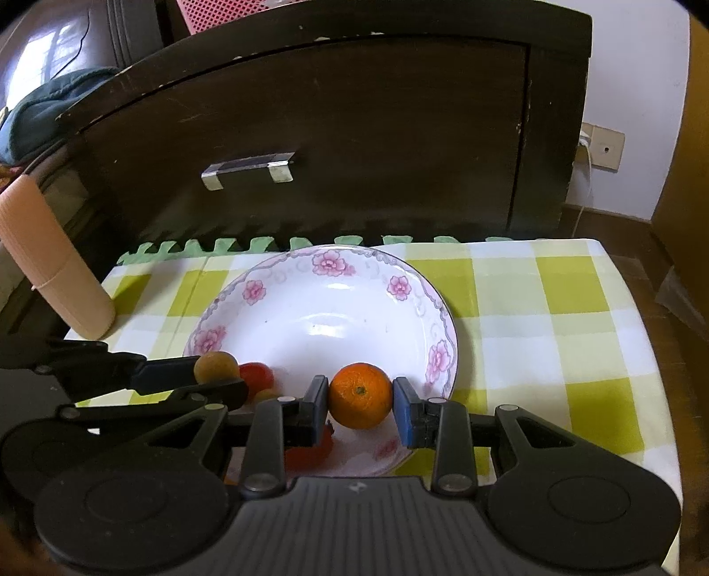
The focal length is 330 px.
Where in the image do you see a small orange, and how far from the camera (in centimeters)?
(361, 395), 13.6 centimeters

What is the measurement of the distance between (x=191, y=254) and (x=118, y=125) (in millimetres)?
176

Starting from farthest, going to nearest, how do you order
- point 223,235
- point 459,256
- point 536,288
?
point 223,235 > point 459,256 > point 536,288

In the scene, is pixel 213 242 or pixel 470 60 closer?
pixel 470 60

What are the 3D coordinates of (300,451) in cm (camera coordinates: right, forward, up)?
(-3.1, 16.4, -7.7)

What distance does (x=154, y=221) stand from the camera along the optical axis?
34.2cm

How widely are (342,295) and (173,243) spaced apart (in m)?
0.25

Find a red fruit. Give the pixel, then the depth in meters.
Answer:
(257, 375), 0.202 meters

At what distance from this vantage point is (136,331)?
279 mm

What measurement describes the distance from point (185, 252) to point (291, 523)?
36.4cm

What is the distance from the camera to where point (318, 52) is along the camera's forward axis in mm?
184

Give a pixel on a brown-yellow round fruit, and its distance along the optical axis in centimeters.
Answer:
[216, 366], 17.6 centimeters

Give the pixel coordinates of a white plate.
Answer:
(328, 319)

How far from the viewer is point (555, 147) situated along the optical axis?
0.20 m

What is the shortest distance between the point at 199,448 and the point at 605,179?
32.12 inches

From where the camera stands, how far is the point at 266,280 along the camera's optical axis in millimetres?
257

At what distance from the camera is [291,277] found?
0.26m

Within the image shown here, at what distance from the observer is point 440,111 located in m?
0.21

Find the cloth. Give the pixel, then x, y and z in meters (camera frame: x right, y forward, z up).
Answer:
[553, 310], at (0.150, 0.221, -0.002)

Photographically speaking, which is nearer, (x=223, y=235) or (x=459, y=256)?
(x=459, y=256)

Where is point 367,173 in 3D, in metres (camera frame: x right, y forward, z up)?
(0.008, 0.260, 0.112)

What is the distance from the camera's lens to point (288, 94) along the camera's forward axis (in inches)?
8.38

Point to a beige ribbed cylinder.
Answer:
[58,265]
